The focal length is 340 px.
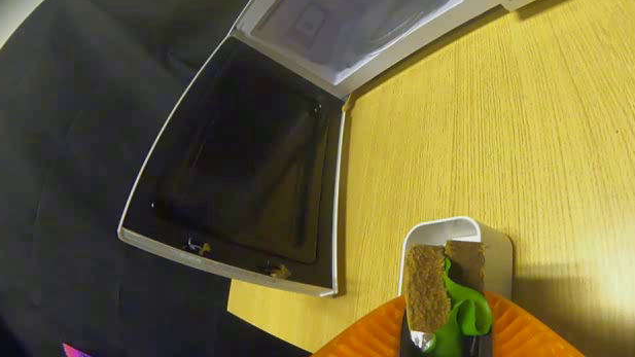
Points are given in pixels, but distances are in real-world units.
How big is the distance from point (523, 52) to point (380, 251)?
11.04 inches

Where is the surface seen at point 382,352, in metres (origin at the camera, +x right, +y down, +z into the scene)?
(0.015, 0.065, 0.095)

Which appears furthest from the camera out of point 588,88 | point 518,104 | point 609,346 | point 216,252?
point 216,252

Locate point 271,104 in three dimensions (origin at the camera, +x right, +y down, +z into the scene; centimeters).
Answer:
(-6.6, -10.9, 44.1)

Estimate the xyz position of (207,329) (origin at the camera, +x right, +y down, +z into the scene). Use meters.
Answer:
(-0.420, 0.556, 0.987)

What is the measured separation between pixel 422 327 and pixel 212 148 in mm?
320

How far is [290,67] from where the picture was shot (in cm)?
48.4

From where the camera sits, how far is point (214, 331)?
3.269 feet

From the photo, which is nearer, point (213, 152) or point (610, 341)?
point (610, 341)

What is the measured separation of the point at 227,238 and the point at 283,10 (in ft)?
1.044

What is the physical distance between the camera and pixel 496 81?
0.914 ft

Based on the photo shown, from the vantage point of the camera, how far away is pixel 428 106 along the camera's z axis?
358 mm

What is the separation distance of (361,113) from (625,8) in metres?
0.380

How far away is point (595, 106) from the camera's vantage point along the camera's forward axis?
0.593 ft

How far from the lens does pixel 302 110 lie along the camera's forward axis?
18.41 inches

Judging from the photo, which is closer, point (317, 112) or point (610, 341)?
point (610, 341)

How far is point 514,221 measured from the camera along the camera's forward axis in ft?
0.710

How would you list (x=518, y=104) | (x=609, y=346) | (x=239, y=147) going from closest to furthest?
(x=609, y=346), (x=518, y=104), (x=239, y=147)

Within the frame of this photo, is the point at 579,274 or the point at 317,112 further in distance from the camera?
the point at 317,112

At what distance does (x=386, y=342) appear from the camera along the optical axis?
0.334 feet

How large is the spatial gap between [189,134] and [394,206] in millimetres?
244

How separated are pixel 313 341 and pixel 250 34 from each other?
477 mm

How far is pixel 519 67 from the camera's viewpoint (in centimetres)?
25.9
